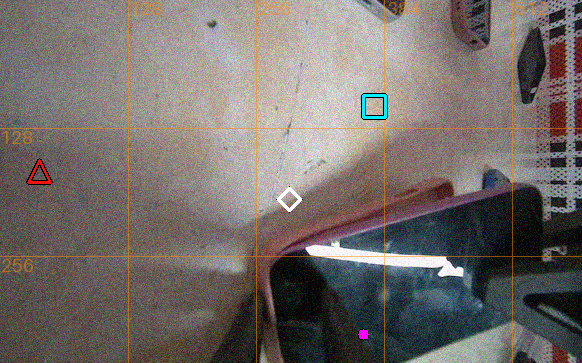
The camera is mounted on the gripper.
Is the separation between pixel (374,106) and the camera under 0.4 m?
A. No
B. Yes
B
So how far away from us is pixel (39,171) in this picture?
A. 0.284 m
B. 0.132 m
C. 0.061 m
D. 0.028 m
C
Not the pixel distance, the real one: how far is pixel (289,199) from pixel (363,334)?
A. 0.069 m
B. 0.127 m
A
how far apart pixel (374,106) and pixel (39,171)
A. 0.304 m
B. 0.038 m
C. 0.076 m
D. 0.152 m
D
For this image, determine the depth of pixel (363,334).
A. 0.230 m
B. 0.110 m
B
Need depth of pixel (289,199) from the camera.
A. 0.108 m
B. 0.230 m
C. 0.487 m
A
